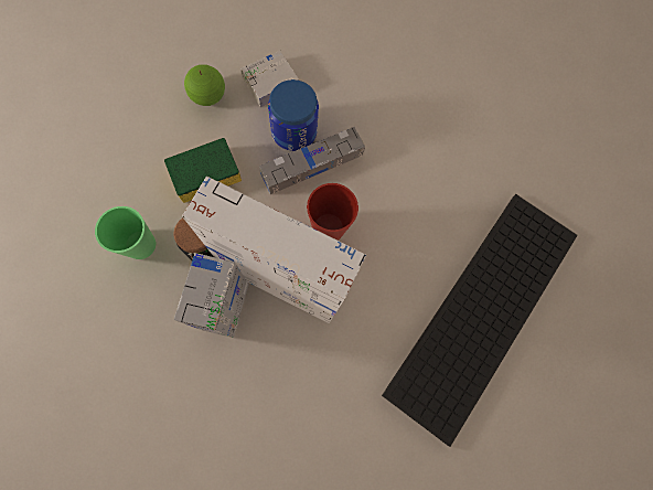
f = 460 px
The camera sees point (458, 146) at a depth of 0.871 metres.
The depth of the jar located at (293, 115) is 0.751 metres.
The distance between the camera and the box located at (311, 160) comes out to 0.808 metres.
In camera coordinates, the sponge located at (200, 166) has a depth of 0.789 metres.
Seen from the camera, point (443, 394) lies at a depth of 0.737 metres.
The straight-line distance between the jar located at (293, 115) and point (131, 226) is 0.328 metres.
